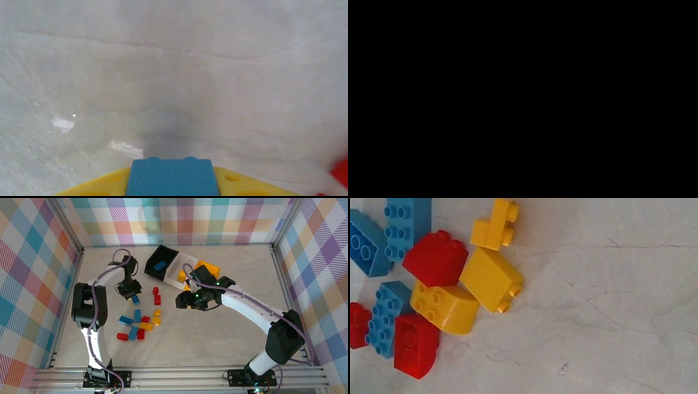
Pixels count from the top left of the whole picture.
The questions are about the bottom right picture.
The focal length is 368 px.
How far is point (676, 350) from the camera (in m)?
0.215
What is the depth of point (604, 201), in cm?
22.2
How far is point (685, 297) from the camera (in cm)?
20.7
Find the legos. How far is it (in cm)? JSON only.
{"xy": [436, 258], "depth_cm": 27.1}
